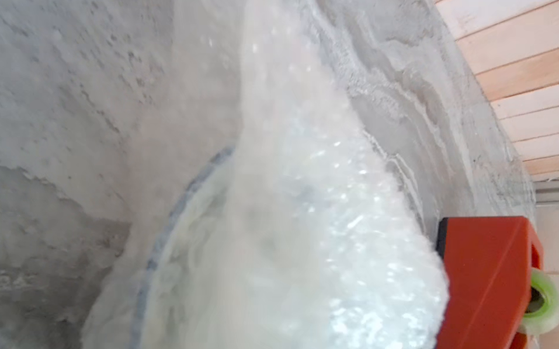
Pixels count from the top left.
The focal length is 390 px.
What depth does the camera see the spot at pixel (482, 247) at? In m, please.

The spot at pixel (482, 247) sits about 0.333 metres away.

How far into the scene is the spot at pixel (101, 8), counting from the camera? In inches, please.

5.5 inches, roughly.

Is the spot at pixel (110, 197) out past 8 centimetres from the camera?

Yes

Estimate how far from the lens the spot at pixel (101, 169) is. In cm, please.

It's about 13.4 centimetres away.

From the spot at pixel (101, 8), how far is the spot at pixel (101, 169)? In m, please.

~0.056 metres

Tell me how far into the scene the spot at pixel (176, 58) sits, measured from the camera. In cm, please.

About 16.4 centimetres.

